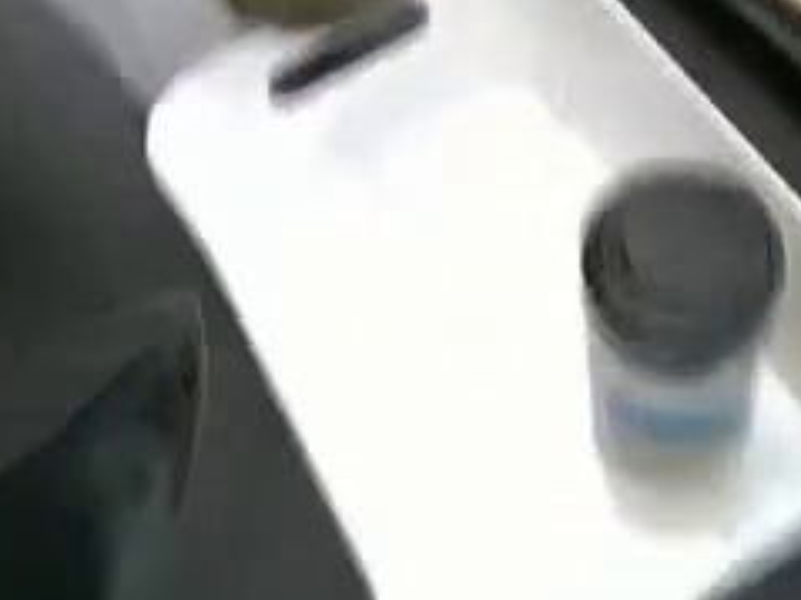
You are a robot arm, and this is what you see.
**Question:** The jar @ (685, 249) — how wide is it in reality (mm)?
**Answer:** 40 mm

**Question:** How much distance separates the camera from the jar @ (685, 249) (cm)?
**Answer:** 23.5 cm

